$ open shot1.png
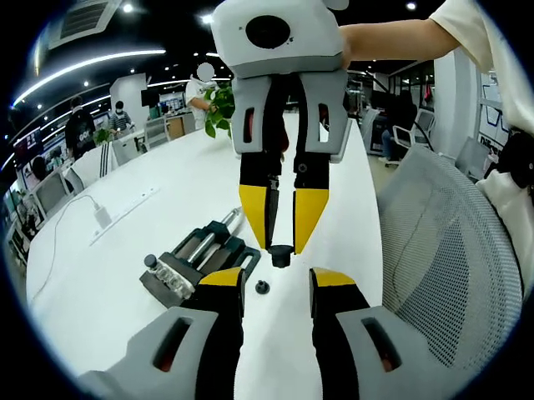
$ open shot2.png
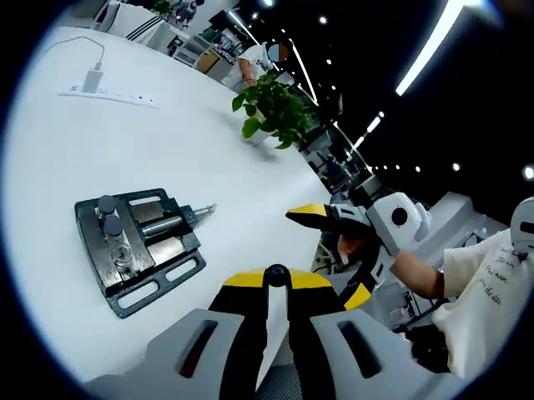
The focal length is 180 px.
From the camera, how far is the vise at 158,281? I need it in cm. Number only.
15.1
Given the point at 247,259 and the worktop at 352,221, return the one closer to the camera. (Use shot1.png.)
point at 247,259
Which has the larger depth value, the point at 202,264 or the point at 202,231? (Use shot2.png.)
point at 202,231
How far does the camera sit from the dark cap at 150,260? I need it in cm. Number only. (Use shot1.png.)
16.4
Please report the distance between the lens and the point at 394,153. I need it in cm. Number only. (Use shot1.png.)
204.7
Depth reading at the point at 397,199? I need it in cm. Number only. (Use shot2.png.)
18.7
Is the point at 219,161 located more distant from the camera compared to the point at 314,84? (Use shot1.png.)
yes
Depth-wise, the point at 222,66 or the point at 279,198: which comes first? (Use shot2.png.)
point at 279,198
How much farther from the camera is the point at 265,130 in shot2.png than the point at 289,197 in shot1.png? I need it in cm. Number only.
28.5
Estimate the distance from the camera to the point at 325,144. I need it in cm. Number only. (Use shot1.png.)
10.1
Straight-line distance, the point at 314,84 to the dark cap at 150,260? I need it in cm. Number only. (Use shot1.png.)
24.2
